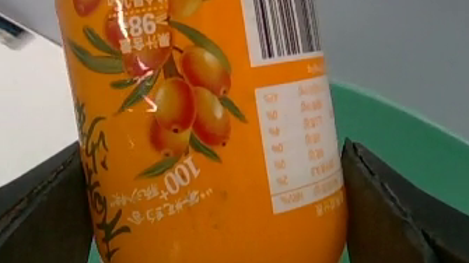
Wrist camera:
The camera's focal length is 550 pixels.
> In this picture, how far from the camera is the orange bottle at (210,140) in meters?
0.107
